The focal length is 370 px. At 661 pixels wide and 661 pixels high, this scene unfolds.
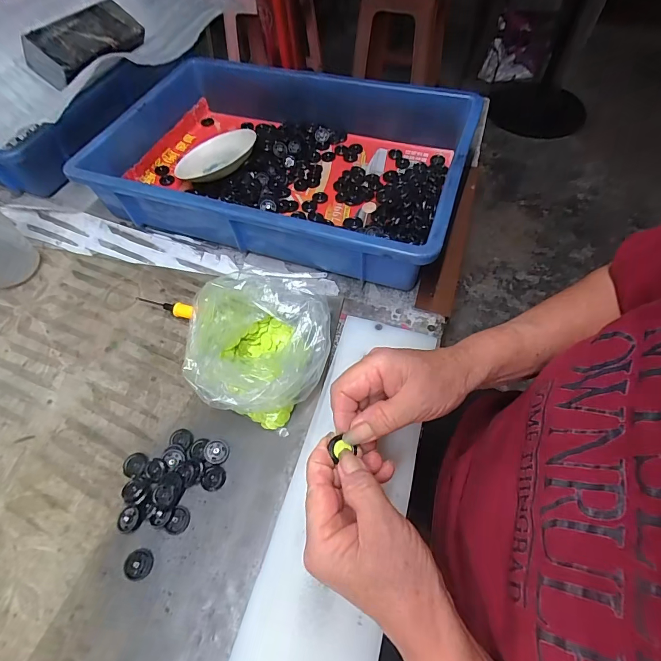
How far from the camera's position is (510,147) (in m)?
1.419

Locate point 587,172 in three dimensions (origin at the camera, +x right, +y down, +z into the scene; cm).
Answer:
(91.4, -56.3, 132.8)

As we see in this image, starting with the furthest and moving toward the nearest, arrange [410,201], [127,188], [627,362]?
[410,201] > [127,188] > [627,362]

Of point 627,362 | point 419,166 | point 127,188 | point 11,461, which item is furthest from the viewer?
point 419,166

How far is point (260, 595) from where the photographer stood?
10.53 inches

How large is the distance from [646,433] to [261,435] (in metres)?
0.265

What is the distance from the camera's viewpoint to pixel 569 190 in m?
1.312

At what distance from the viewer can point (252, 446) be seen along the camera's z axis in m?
0.328

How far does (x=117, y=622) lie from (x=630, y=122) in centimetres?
187.3

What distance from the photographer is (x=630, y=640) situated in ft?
0.484

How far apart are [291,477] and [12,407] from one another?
0.273 meters

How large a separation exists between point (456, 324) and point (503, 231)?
424 mm

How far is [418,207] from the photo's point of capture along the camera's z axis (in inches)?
17.32

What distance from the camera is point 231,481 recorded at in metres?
0.314

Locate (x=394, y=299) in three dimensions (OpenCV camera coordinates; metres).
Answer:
(0.069, -0.033, 0.403)

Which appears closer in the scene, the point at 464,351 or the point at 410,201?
the point at 464,351

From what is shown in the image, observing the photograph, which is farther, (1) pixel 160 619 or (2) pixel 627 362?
(1) pixel 160 619

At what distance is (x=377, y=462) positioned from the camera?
10.13 inches

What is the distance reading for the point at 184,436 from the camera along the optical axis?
0.330m

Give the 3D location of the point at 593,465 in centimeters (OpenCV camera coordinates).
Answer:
(13.5, 6.9, 19.2)

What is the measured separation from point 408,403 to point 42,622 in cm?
30.3

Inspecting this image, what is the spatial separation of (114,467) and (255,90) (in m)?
0.514

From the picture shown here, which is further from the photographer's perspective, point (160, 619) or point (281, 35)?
point (281, 35)
